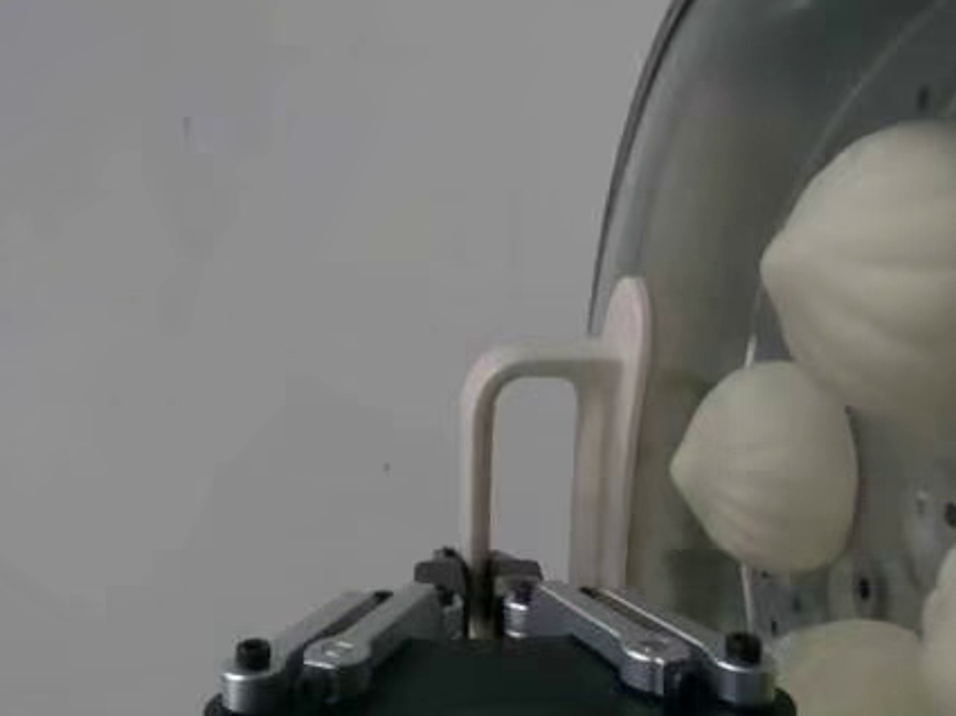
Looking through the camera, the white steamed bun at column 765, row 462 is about 25.0 cm away.
